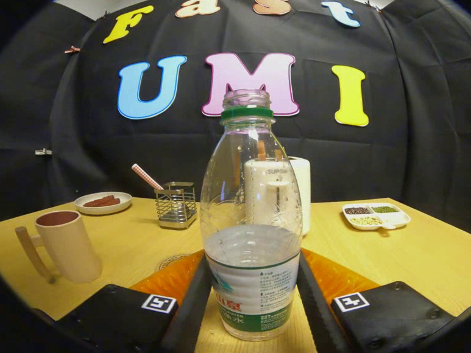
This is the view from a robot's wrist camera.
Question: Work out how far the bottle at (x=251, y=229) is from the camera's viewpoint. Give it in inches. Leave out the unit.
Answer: 4.1

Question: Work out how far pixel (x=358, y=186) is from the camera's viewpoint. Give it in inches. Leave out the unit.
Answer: 25.5

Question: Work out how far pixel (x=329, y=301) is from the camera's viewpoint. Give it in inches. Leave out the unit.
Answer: 2.8

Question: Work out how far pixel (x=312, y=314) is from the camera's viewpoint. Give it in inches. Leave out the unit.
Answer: 2.9

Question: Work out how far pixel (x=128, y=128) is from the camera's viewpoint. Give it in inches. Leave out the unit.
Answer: 28.1

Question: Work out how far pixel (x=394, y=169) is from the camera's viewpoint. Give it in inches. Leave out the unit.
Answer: 24.7

